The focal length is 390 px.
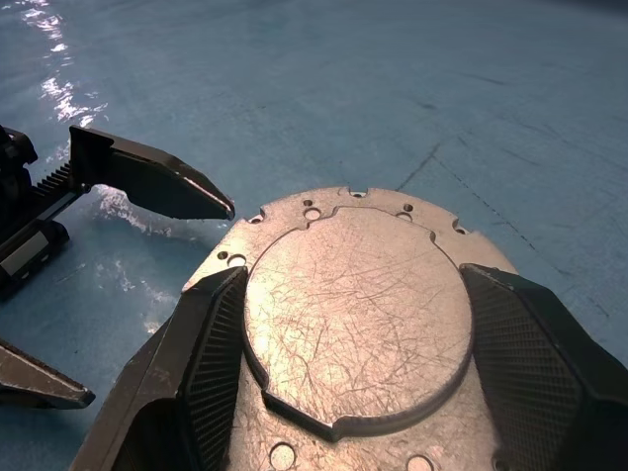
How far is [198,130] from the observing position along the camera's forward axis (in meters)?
0.24

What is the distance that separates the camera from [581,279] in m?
0.16

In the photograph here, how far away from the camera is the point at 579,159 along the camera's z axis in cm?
21.2

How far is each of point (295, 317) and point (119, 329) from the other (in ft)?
0.30

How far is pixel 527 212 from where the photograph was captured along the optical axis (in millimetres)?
183

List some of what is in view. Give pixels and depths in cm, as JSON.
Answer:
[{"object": "blue table cover", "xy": [56, 87], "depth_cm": 29.8}]

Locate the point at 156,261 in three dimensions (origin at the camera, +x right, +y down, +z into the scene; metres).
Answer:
(-0.069, 0.012, 0.170)

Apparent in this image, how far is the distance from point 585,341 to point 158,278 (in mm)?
148

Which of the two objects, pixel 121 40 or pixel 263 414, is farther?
pixel 121 40

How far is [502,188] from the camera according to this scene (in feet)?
0.64

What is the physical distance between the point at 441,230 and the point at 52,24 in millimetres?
476

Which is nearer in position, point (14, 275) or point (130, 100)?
point (14, 275)

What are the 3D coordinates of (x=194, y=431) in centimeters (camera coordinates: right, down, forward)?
(-2.0, 3.2, 6.4)

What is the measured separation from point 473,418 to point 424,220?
5.8 cm

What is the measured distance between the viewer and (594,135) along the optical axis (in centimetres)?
22.8

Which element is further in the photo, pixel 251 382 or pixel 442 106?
pixel 442 106

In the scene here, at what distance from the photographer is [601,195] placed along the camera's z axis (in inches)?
7.53

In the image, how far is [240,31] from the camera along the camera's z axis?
361 mm
